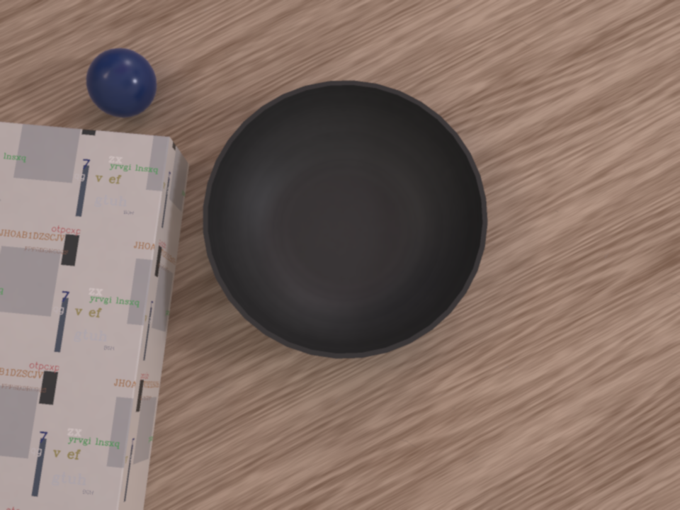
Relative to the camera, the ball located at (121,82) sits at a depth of 0.47 meters.
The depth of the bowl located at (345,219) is 0.49 meters.
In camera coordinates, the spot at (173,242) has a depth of 0.48 meters.
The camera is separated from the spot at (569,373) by 0.48 meters.
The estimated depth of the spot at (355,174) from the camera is 0.50 meters.
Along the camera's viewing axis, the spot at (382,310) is 0.47 meters out.
